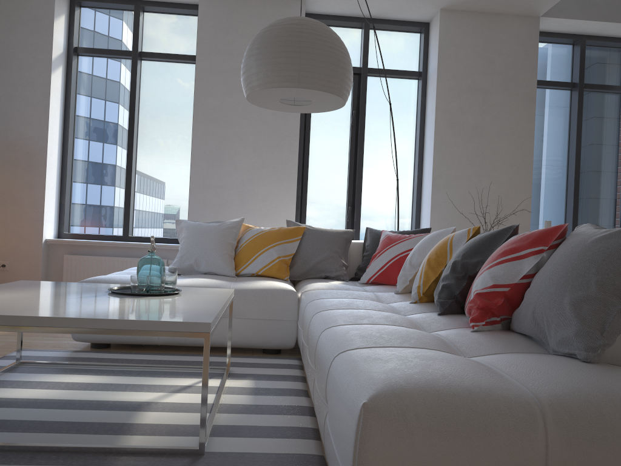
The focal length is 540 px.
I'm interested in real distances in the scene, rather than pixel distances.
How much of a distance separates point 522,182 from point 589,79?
1588mm

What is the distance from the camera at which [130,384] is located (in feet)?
8.23

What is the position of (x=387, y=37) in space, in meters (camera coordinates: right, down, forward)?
(0.80, -2.04, 5.63)

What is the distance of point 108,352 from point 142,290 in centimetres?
98

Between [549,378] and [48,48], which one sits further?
[48,48]

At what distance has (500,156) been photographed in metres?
5.24

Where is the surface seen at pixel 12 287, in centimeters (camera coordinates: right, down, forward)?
(-135, 25, 243)

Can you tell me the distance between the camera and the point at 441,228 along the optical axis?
5191mm

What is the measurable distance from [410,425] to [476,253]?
53.7 inches

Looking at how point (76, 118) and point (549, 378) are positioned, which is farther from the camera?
point (76, 118)

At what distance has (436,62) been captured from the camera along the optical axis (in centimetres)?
521

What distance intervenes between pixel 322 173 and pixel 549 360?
4271 mm

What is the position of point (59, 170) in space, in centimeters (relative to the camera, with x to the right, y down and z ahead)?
(-244, -61, 523)

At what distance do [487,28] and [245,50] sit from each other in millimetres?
2354

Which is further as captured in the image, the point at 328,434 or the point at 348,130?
the point at 348,130

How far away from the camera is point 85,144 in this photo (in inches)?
213

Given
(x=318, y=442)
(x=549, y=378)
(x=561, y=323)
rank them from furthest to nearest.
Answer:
(x=318, y=442) → (x=561, y=323) → (x=549, y=378)

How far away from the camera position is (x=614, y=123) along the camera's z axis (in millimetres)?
5809

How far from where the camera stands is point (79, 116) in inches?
213

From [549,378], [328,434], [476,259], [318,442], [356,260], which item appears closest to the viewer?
[549,378]

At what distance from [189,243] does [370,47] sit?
10.0 feet

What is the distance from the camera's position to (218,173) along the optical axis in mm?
5041

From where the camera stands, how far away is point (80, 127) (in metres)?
5.40
